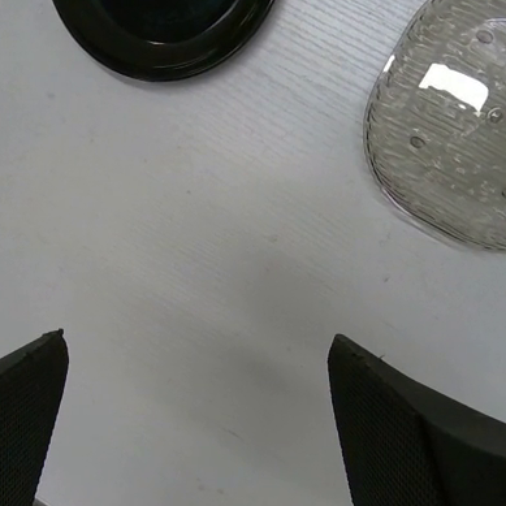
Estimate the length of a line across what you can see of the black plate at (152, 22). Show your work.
Physical size ≈ 12.4 cm
Edges: (65, 24), (260, 24)
Size in pixels = 260 - 65 = 195 px
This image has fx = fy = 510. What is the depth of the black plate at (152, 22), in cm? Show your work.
Distance = focal length × physical size / size in pixels = 510 × 12.4 / 195 = 32.4 cm
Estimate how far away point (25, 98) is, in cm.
35.4
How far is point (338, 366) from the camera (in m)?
0.136
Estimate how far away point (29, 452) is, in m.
0.120
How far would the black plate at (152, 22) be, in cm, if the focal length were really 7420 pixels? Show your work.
Distance = focal length × physical size / size in pixels = 7420 × 12.4 / 195 = 471.8 cm
